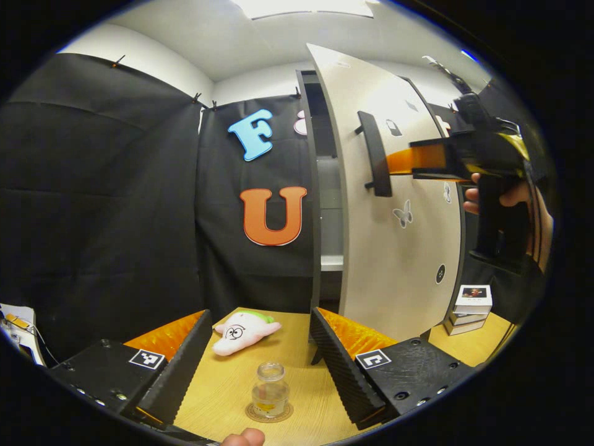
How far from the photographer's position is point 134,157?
57.6 cm

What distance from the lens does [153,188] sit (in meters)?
0.680

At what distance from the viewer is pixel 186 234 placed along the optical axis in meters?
0.821

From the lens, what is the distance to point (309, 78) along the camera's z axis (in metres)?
0.436

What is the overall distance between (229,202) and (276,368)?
0.836 metres

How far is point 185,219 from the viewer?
2.691 ft

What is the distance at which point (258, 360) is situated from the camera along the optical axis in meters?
0.427

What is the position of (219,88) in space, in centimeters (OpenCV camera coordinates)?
(-67.9, -150.3, 140.7)

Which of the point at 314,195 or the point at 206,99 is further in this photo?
the point at 206,99

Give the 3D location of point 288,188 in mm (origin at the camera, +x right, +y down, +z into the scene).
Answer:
(-35, -173, 869)

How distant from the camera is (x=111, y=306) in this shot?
0.469 m

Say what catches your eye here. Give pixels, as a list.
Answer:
- bottle [268,390]
- cabinet door [398,204]

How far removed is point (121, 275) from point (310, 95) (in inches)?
40.84

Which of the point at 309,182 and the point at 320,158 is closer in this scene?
the point at 320,158

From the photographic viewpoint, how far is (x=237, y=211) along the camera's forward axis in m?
0.897

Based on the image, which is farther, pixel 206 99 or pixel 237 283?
pixel 206 99

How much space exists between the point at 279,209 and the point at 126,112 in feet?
2.872

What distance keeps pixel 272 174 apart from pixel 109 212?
29.48 inches
